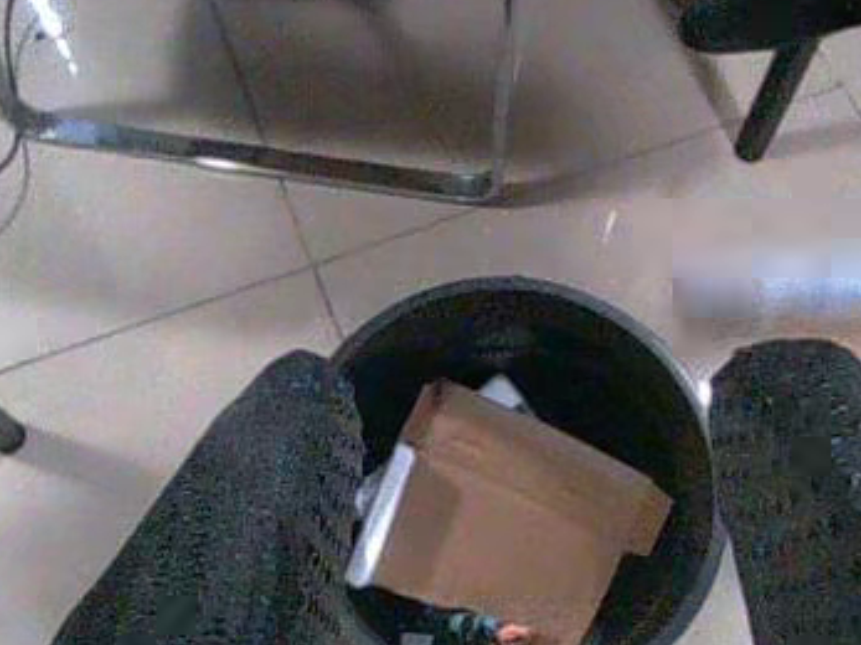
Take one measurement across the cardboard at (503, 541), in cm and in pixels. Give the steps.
Real size ≈ 13.5 cm
Opposite edges: (472, 609), (555, 429)
Size in pixels = √((555 − 472)² + (609 − 429)²) = 198 px
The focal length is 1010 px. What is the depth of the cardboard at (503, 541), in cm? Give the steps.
Distance = focal length × real size / size in pixels = 1010 × 13.5 / 198 = 68.9 cm
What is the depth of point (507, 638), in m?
0.67
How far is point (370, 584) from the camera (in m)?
0.68
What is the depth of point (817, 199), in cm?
93.6
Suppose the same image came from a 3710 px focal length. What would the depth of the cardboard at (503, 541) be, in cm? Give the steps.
Distance = focal length × real size / size in pixels = 3710 × 13.5 / 198 = 253.0 cm
